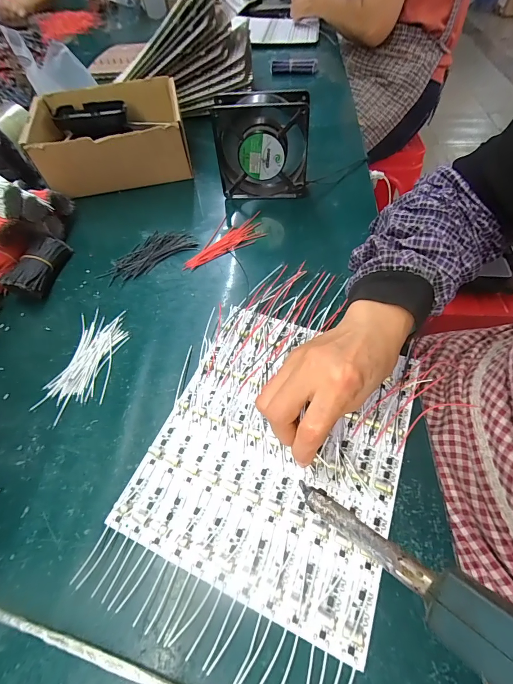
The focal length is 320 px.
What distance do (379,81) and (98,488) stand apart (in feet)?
3.563

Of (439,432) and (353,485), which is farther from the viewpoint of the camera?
(439,432)

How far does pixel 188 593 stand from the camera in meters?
0.218

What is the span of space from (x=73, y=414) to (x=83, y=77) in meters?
0.577

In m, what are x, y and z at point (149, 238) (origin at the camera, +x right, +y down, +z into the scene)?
(-0.146, -0.141, 0.440)

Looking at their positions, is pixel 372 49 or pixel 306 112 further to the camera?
pixel 372 49

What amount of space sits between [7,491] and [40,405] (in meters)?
0.077

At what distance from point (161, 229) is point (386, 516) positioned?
1.383 feet

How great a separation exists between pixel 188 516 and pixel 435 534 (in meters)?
0.180

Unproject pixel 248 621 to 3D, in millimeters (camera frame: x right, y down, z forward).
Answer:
(-5, 180, 207)

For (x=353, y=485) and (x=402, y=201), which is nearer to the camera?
(x=353, y=485)

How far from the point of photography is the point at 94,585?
0.724ft

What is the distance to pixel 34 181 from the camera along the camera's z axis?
1.676 ft

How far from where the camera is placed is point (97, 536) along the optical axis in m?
0.241

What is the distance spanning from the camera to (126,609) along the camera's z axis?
8.37 inches

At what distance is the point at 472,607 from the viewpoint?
131mm

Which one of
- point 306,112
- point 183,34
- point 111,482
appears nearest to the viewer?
point 111,482

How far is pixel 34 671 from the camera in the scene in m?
0.201

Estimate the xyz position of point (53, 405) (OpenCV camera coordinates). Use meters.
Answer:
(-0.195, 0.061, 0.309)

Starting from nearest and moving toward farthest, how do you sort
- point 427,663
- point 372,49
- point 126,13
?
point 427,663 → point 372,49 → point 126,13

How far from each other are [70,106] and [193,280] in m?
0.427

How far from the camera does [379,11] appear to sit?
2.397 feet

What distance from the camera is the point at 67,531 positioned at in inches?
9.69
